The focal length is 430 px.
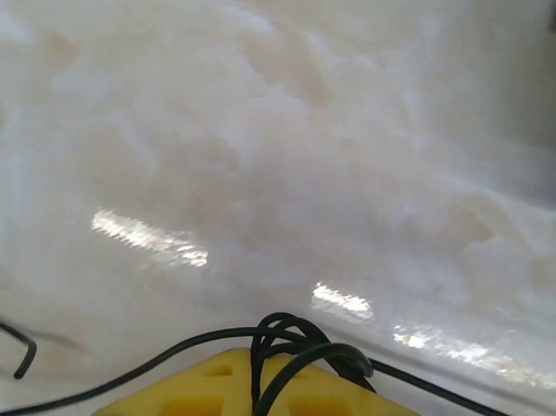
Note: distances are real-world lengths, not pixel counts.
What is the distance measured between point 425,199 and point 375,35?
1.85 inches

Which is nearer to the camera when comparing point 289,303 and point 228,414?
point 228,414

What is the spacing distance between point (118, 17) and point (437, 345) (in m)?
0.123

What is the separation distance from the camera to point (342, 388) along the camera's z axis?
0.075 meters

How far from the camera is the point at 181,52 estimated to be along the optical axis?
11.8cm

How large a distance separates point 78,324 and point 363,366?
7.2 centimetres

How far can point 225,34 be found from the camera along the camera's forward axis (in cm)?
11.9

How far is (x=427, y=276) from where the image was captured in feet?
0.373

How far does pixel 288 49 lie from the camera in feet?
0.392

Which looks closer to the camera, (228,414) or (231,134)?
(228,414)

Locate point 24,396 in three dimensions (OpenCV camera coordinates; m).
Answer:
(-0.065, 0.048, 0.105)

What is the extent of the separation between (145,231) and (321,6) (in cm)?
7.8

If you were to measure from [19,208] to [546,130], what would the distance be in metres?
0.143

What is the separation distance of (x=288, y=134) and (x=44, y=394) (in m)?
0.093

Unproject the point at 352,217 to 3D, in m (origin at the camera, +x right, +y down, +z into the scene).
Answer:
(0.019, 0.003, 0.115)

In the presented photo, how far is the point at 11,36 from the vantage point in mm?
116

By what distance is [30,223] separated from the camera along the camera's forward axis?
0.111 metres

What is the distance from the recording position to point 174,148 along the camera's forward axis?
115 millimetres

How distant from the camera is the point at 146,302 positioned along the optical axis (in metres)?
0.110

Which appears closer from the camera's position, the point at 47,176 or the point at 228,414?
the point at 228,414

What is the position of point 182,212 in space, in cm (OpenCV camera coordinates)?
(-2.5, 0.1, 11.3)
